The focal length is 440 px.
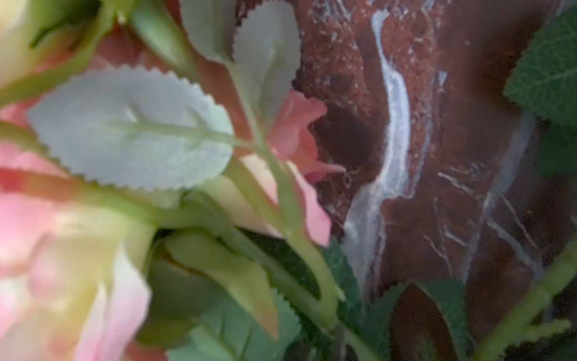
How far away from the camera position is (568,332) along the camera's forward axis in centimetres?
12.9

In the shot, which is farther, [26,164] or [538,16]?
[538,16]

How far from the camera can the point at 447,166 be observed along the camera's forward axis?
0.393 ft

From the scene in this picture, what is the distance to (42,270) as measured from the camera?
0.250 feet

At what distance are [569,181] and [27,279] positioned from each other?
0.428 ft

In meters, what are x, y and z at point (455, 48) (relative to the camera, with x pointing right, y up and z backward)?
(0.045, 0.033, -0.113)

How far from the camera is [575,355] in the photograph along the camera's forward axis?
125 millimetres

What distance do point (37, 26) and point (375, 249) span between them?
0.304 ft

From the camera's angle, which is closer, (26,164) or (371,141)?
(26,164)

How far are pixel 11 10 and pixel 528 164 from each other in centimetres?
12.2

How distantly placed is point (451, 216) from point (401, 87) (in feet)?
0.12

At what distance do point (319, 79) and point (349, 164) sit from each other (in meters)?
0.02

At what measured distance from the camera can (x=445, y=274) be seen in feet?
0.41

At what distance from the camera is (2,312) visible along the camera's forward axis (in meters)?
0.08

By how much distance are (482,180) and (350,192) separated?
37 mm

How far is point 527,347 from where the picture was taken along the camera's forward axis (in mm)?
130

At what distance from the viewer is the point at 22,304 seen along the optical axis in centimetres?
7.9

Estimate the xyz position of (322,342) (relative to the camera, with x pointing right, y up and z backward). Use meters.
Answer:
(0.007, -0.030, -0.096)

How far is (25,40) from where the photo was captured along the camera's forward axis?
0.07 m

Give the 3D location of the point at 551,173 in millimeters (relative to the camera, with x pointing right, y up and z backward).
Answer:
(73, 2, -119)
